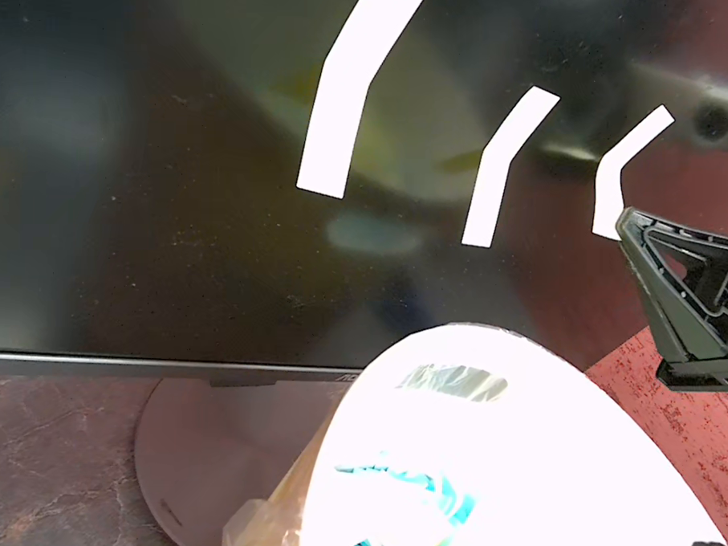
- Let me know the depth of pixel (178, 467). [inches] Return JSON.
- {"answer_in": 18}
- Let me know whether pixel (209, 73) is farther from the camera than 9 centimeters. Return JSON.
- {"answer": true}
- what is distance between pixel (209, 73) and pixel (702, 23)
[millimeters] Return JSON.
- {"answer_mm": 206}
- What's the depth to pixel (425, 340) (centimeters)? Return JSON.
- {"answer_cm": 25}
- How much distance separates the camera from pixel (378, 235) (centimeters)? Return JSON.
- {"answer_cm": 27}
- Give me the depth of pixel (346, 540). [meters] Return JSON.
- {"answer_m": 0.28}
